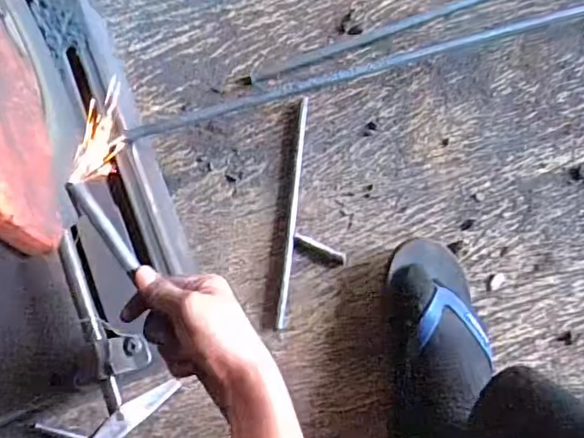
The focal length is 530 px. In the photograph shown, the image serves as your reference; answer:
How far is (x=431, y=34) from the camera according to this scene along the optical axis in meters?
0.668

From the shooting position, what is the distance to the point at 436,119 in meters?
0.648

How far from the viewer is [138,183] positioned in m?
0.566

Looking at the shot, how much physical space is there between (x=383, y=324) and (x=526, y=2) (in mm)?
448

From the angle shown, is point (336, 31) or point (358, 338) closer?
point (358, 338)

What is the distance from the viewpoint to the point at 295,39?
67.5cm

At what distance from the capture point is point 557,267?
0.606m

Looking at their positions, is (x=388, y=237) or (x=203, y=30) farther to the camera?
(x=203, y=30)

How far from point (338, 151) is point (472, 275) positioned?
0.211m

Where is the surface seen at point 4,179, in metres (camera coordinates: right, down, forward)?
(-0.140, -0.019, 0.260)

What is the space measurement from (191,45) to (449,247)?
0.405m

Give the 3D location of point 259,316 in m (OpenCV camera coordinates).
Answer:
(-0.036, 0.109, 0.601)

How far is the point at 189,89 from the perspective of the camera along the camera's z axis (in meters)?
0.663

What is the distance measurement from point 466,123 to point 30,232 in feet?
1.708

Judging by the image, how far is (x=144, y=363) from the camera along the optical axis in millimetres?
525

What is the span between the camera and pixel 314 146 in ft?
2.103

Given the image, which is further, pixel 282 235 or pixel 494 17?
pixel 494 17

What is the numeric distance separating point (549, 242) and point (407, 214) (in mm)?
164

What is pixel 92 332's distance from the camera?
49.5 cm

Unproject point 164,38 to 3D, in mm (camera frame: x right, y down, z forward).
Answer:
(-162, -231, 681)

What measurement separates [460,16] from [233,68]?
0.294m
